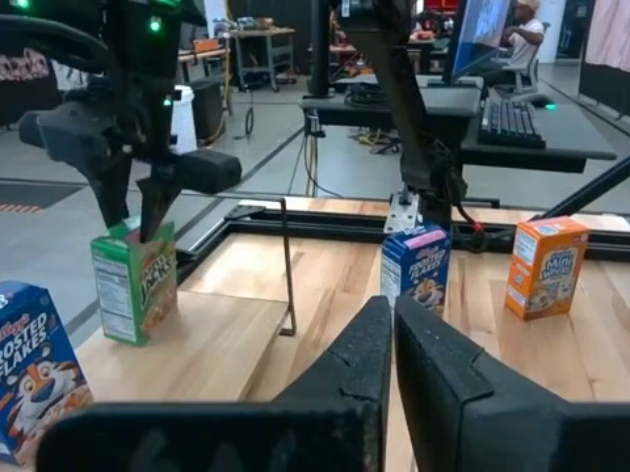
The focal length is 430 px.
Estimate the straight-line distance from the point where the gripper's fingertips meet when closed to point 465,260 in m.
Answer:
0.586

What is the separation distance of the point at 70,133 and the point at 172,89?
0.091 m

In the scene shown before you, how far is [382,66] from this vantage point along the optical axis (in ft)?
1.701

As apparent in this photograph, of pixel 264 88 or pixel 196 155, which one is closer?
pixel 196 155

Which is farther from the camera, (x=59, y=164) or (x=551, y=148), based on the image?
(x=59, y=164)

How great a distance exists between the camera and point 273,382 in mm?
457

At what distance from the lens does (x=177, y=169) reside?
1.223 ft

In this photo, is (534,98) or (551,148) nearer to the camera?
(551,148)

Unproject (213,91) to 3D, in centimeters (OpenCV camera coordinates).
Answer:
(-101.4, -146.4, 440.2)

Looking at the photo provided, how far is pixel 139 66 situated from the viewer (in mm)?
356

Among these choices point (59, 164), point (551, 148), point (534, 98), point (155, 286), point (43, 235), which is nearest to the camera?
point (155, 286)

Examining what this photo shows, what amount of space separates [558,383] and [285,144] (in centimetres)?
394.3

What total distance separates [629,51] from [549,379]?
560.1 centimetres

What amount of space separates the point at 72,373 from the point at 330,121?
2.965ft

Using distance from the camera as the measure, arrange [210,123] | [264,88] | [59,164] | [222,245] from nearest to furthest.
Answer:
[222,245]
[59,164]
[210,123]
[264,88]

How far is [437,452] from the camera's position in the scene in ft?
0.221

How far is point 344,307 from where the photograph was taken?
565 millimetres

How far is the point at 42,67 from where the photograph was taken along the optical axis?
5.309 meters

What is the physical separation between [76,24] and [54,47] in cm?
2.6

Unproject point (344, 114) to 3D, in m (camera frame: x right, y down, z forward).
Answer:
(0.079, -0.314, 1.101)

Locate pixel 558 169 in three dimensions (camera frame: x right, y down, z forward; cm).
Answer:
(57.5, -15.7, 95.3)

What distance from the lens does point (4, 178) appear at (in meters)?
3.709

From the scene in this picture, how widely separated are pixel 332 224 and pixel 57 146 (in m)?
0.472

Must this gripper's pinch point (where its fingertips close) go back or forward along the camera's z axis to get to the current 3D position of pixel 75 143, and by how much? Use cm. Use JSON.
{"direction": "forward", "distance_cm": 23.6}

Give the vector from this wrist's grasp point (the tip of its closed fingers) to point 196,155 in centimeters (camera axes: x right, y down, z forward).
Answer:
(-12.0, -8.9, 26.5)

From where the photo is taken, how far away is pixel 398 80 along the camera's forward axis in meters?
0.529

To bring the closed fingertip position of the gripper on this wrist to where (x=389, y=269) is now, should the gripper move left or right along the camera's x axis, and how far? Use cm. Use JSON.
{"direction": "right", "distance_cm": 6.6}
